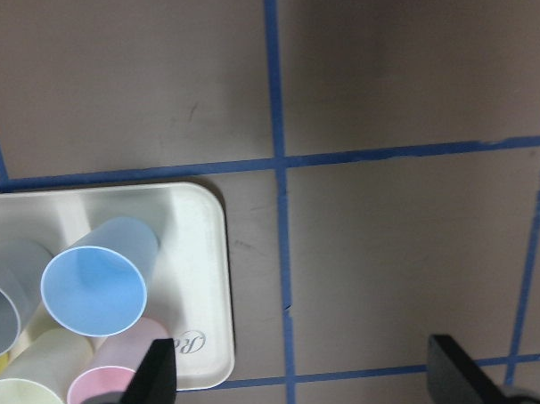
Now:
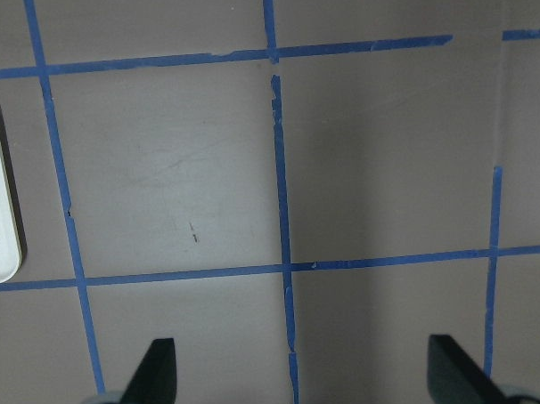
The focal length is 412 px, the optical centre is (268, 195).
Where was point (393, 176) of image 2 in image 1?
out of view
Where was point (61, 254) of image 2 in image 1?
[273, 353]
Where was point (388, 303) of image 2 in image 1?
out of view
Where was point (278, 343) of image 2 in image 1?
out of view
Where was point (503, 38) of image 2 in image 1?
out of view
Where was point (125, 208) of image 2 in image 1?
[351, 308]
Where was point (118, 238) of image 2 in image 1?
[338, 337]
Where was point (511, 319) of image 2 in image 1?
out of view
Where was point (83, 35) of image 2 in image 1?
[332, 126]
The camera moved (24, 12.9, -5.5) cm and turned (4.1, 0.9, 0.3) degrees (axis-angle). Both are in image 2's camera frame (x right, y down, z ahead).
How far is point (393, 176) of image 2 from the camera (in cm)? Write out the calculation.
In image 1: out of view, so can't triangulate
Depth by eye ≈ 46.0 cm
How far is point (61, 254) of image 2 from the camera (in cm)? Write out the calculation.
In image 1: (273, 353)
Lens distortion: small
Corrected for the turn = (273, 353) rotated by (-4.1, -0.9, -0.3) degrees = (268, 388)
Parallax in x = 268 − 61 = 207 px
Pixels from centre = 268 − 268 = 0 px
Depth = (focal length × move right − pixels from centre × move ahead) / parallax = (412 × 24 − 0 × (-5.5)) / 207 = (9888 − 0) / 207 = 9888 / 207 = 47.8 cm
